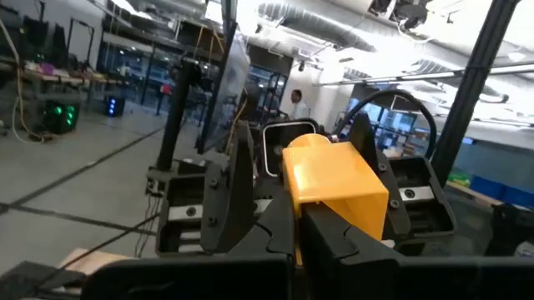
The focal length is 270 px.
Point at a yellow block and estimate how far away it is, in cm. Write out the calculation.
Position in the image: (330, 176)
Edges: (284, 167), (387, 198)
Apparent size = sqrt((387 - 284)^2 + (198 - 167)^2) = 108 px
Actual size: about 4.0 cm
Depth = focal length * actual size / apparent size = 270 * 4.0 / 108 = 10.0 cm
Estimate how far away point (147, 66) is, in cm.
514.3
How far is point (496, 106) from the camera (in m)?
4.241
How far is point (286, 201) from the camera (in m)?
0.094
